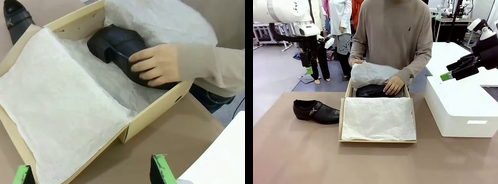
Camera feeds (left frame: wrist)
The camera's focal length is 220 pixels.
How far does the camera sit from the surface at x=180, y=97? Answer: Looks like 56.5 centimeters.
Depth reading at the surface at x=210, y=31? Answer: Depth: 49.8 centimeters.
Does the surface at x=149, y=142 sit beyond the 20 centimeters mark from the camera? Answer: yes
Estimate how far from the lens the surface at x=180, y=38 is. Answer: It's roughly 50.3 centimeters from the lens.
